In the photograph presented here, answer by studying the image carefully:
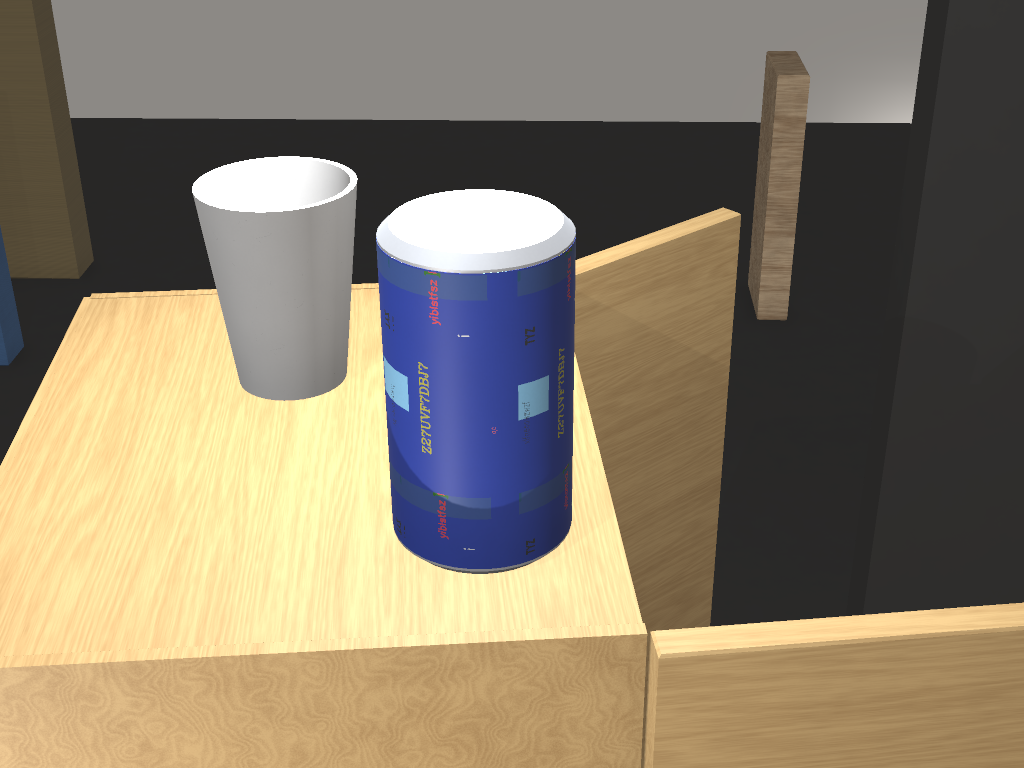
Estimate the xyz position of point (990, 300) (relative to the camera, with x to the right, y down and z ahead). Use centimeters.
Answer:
(68.5, -12.0, 195.1)

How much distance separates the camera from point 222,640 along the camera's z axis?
44.9 centimetres

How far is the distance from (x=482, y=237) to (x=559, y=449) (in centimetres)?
8.2

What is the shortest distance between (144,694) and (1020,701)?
0.971 ft

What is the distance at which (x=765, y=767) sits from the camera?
1.538 ft

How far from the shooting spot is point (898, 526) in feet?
7.02

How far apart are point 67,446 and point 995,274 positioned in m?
1.63

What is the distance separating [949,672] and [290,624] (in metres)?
0.22

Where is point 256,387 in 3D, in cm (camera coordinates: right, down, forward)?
(-11.1, 0.2, 59.4)

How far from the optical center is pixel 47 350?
3.47 metres

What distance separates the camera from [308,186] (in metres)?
0.60

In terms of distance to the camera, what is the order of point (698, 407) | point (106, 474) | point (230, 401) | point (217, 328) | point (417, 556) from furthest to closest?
point (698, 407) → point (217, 328) → point (230, 401) → point (106, 474) → point (417, 556)

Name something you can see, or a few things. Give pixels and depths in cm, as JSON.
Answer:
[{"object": "cup", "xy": [282, 269], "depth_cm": 55.7}]

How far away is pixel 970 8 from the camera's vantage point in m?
1.76

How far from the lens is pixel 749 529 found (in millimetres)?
2737

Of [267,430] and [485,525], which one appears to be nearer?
[485,525]

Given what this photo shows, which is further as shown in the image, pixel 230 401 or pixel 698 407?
pixel 698 407

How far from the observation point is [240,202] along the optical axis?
0.60 metres
